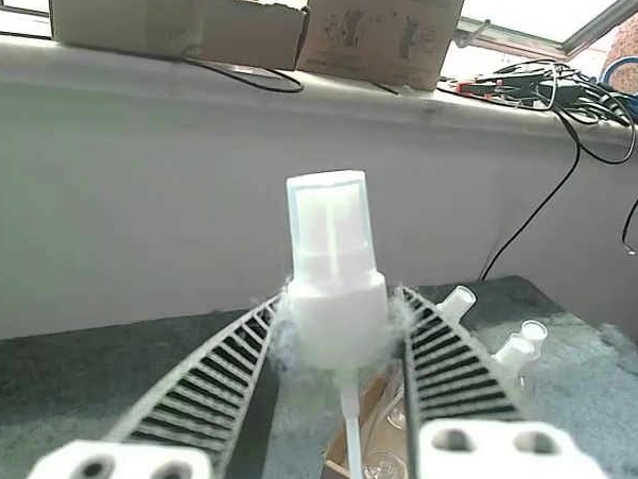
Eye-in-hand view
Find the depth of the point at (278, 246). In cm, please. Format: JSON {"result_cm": 53.0}
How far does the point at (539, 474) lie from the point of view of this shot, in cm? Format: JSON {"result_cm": 6.9}
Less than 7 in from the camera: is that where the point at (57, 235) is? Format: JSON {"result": false}
